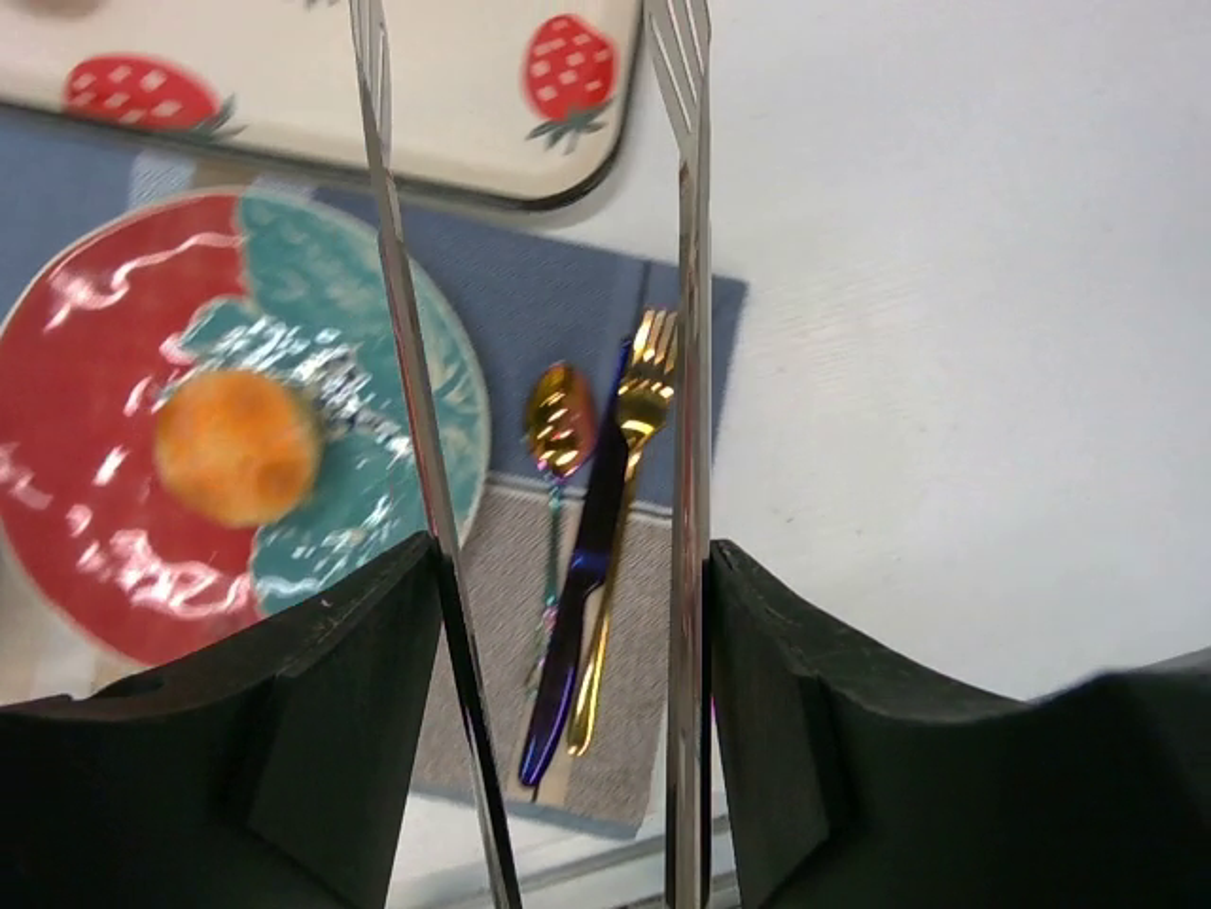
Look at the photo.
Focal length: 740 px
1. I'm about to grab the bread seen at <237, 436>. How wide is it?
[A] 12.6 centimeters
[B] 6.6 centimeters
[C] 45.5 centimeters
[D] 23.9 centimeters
[B] 6.6 centimeters
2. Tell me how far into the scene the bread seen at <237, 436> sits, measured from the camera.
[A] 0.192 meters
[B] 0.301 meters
[B] 0.301 meters
